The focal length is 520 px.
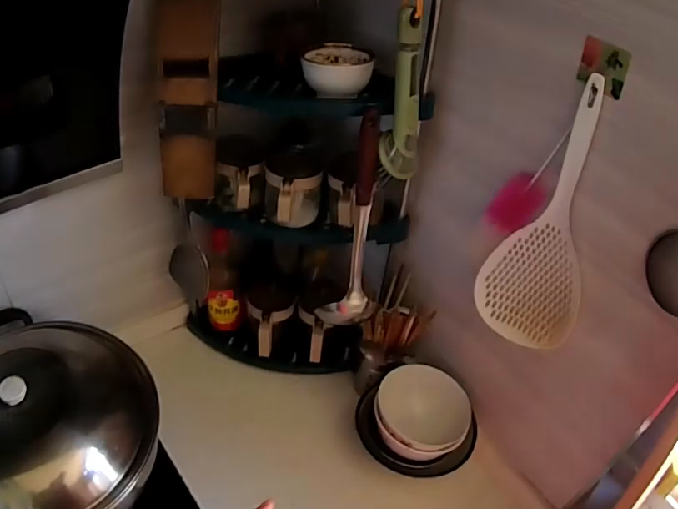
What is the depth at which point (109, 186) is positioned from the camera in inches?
27.38

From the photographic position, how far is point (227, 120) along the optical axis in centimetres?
76.0

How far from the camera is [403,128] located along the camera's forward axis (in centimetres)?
61.7

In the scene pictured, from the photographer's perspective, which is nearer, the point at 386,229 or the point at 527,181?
the point at 527,181

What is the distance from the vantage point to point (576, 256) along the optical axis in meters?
0.573

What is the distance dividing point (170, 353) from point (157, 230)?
0.887 feet

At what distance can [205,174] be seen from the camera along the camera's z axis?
0.662m

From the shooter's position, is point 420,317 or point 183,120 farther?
point 420,317

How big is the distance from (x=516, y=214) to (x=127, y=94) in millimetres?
505

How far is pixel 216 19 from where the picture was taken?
1.794ft

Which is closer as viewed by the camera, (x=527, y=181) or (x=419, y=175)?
(x=527, y=181)

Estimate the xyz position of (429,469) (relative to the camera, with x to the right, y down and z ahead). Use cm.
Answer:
(15.2, 34.0, 76.5)

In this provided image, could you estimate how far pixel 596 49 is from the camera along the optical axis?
1.543 feet

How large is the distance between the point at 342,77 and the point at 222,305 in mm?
486

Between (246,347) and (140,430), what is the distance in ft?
1.328

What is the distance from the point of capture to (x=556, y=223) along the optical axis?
580 mm

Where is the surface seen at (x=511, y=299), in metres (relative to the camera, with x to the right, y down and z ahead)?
(0.232, 0.055, 0.658)

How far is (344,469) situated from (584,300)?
0.465 m

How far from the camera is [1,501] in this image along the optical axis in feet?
1.629

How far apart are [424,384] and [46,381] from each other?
0.548 metres

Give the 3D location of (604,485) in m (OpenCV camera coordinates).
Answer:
(0.491, 0.396, 0.767)
